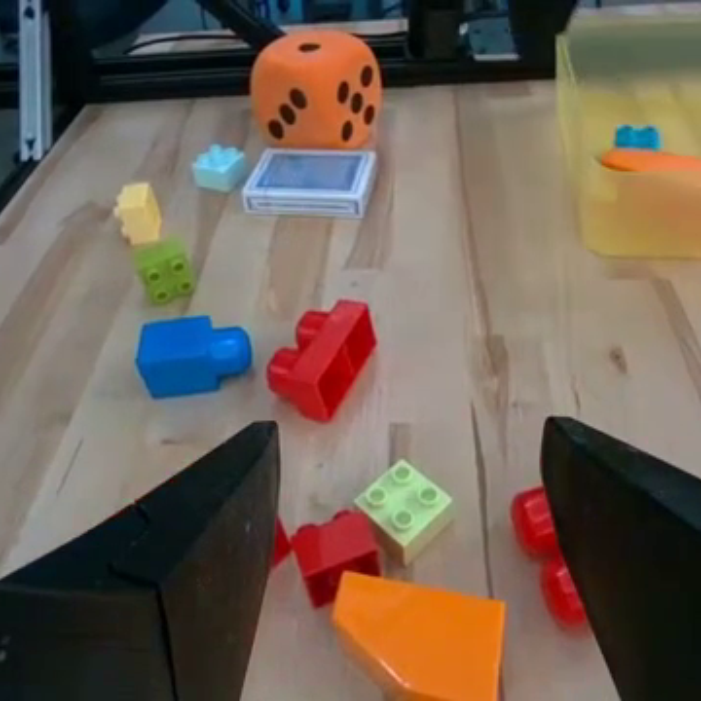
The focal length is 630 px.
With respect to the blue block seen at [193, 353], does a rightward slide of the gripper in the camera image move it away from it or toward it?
Away from it
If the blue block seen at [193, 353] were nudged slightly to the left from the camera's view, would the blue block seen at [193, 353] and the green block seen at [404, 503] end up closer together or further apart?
Further apart
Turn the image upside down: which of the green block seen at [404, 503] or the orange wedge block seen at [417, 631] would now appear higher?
The orange wedge block
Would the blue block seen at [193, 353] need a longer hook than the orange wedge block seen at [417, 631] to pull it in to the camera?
Yes
